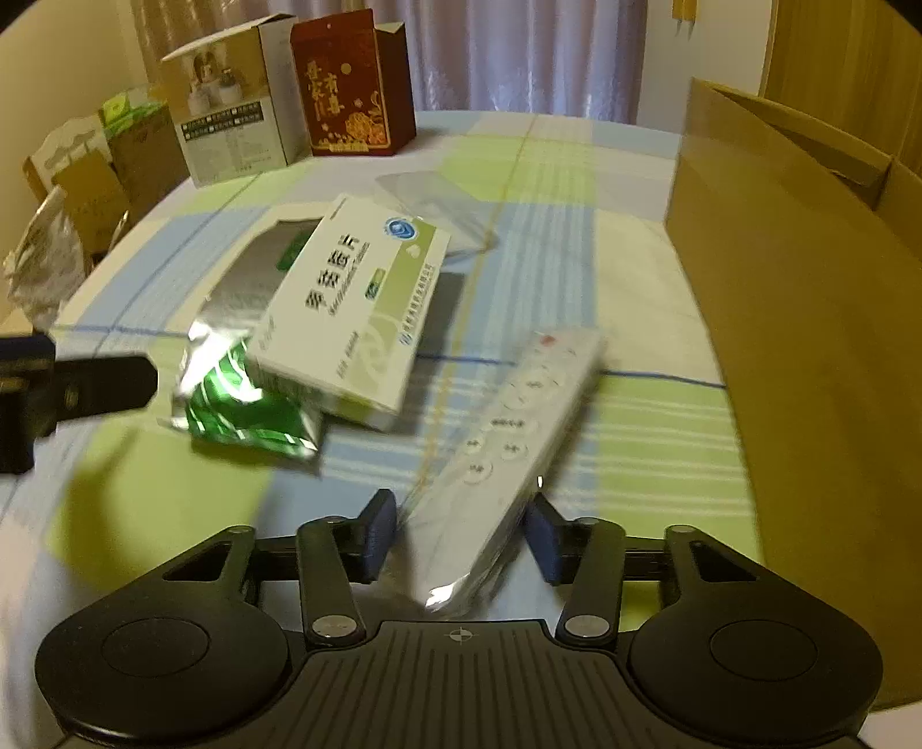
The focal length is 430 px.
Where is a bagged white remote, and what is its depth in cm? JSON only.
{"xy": [459, 526], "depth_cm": 13.1}
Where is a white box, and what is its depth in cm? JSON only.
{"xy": [337, 334], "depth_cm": 18.3}
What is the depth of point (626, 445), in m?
0.185
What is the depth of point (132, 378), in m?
0.108
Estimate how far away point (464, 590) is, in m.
0.120
